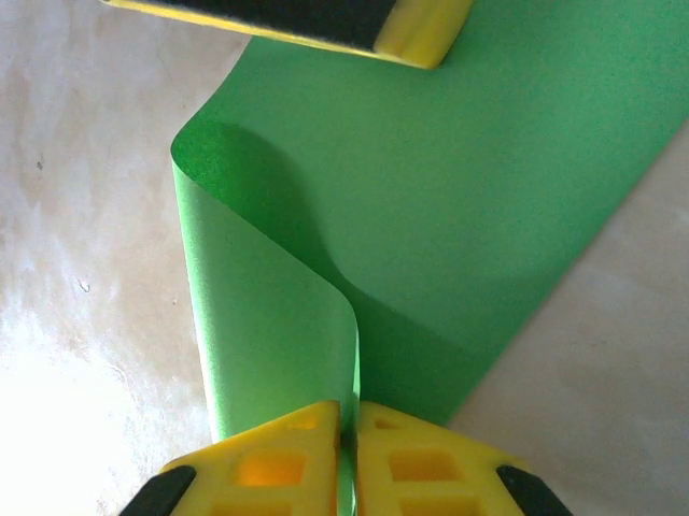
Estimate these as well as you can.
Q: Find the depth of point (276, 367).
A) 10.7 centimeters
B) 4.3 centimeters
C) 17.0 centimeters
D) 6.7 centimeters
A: A
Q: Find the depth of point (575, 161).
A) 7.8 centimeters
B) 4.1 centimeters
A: A
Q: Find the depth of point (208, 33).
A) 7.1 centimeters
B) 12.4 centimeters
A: B
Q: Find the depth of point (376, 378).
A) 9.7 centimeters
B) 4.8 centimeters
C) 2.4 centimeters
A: A
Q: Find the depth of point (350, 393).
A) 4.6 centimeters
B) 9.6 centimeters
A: B
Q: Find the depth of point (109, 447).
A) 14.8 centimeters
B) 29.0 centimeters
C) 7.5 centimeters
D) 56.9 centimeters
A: A
